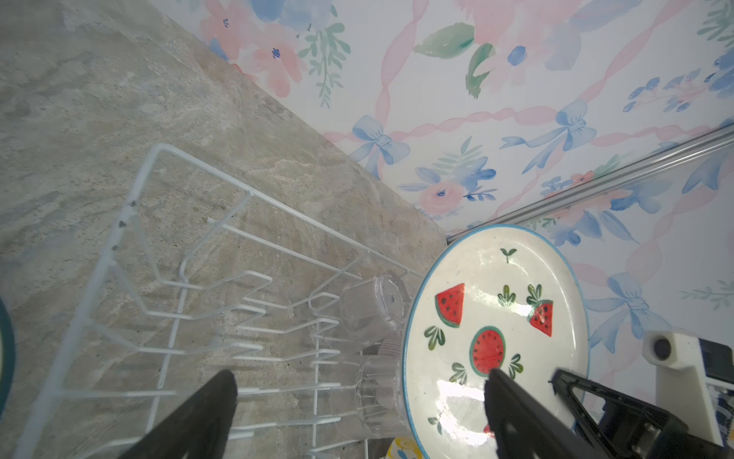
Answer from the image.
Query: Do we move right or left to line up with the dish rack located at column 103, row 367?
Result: Left.
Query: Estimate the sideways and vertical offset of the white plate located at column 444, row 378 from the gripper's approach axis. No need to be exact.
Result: Right 7 cm, then down 10 cm.
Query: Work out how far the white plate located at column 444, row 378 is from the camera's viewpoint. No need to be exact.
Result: 20 cm.
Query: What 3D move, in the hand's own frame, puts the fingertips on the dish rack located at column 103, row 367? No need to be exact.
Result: Left 19 cm, then down 8 cm, then forward 7 cm.
